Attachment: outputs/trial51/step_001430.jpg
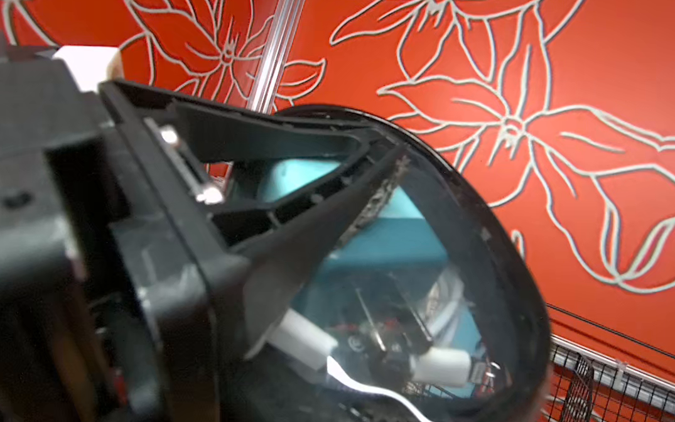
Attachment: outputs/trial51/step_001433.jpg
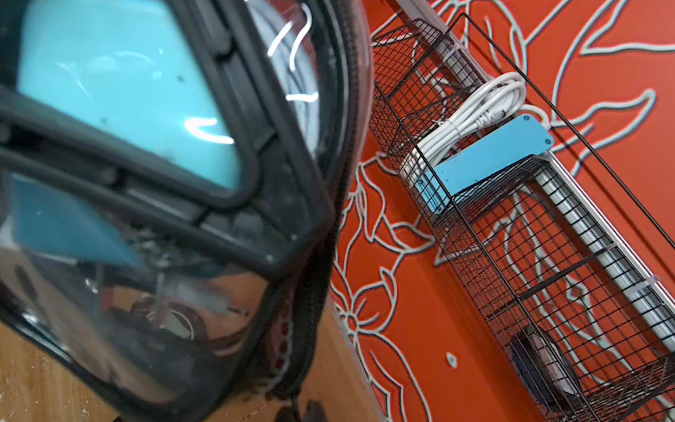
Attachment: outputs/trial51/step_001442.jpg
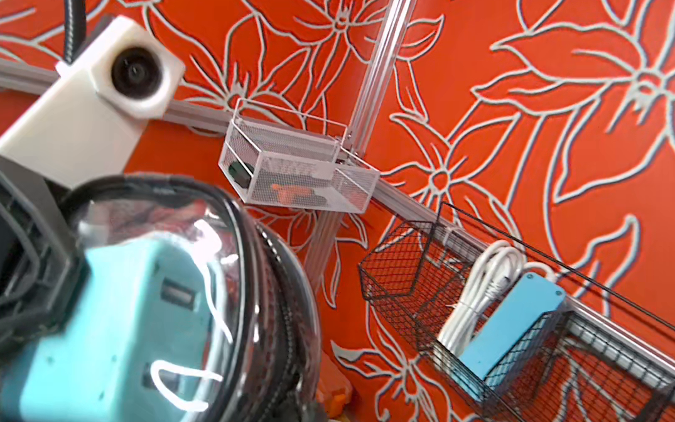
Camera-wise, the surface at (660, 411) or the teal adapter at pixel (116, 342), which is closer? teal adapter at pixel (116, 342)
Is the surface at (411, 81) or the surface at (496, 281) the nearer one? surface at (496, 281)
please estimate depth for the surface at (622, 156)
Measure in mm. 541
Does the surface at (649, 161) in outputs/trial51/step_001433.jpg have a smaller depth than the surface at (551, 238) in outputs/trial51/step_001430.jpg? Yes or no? Yes.
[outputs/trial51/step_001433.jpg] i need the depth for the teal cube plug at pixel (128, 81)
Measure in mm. 67
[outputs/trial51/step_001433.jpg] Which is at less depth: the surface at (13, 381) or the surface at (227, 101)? surface at (227, 101)
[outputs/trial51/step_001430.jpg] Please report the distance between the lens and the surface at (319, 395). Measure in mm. 102
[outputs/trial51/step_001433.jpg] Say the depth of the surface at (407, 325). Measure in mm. 701
